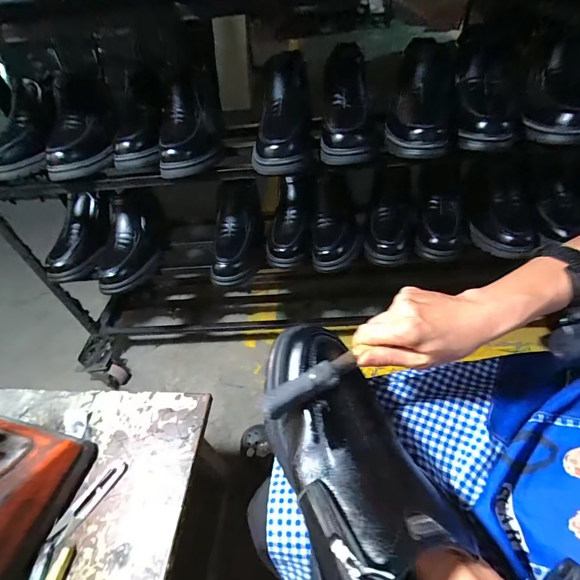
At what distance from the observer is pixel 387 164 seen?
1.896 ft

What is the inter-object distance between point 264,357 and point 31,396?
587 millimetres

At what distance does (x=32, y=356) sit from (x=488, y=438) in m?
1.314

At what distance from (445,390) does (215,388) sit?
0.721m

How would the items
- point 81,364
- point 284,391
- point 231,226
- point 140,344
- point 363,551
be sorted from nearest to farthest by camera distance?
point 363,551
point 284,391
point 231,226
point 81,364
point 140,344

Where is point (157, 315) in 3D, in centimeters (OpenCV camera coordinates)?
(-45.1, 8.6, 111.8)

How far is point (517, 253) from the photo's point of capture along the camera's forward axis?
25.98 inches

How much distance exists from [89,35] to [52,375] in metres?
0.945

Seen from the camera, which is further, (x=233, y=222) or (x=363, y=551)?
(x=233, y=222)

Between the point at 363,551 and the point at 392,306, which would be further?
the point at 392,306

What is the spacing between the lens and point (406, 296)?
0.304 meters

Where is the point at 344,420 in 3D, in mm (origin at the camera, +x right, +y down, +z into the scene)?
(48, 116, 292)

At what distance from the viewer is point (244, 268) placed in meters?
0.680

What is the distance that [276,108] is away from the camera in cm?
55.3

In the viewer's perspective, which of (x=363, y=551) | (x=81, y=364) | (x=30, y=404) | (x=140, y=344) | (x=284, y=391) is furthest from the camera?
(x=140, y=344)

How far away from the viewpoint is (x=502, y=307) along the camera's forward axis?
11.29 inches

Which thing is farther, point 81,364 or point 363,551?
point 81,364

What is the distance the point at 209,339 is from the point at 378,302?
1.840ft

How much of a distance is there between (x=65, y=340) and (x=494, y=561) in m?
1.203

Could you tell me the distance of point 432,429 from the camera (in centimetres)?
35.4

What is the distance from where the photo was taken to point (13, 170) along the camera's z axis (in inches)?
24.66

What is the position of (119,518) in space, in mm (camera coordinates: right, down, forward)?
(-209, 280, 402)

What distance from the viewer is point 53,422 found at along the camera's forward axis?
492 millimetres
